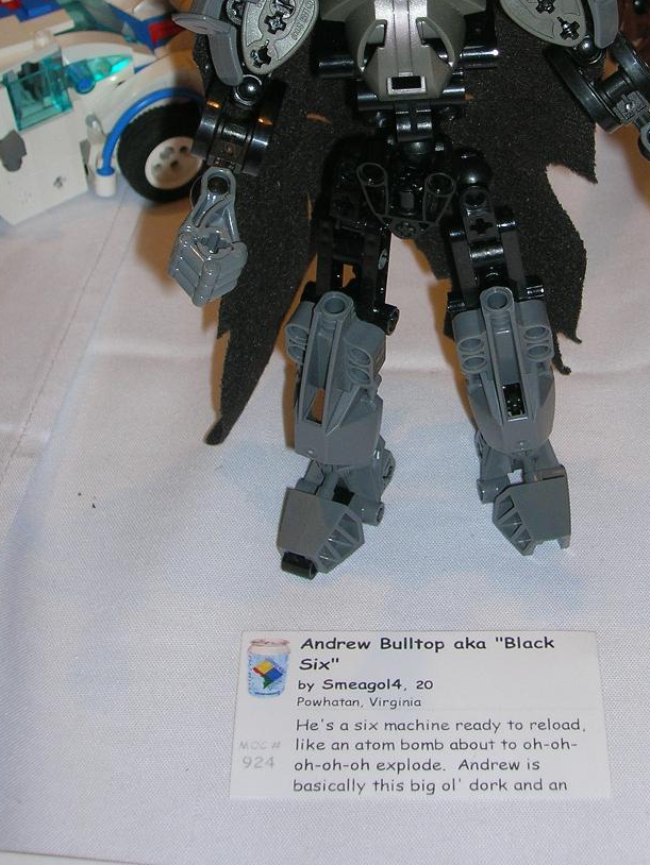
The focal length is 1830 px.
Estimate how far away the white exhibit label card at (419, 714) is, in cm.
44.4
